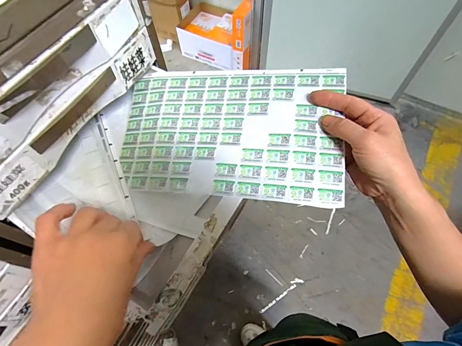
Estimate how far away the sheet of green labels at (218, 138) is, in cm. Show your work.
Edge pixels: (122, 143), (343, 146)
Physical size ≈ 26.9 cm
Size in pixels = sqrt((343 - 122)^2 + (146 - 143)^2) = 221 px
Focal length ≈ 280 px
Distance from the camera = focal length * physical size / size in pixels = 280 * 26.9 / 221 = 34.1 cm
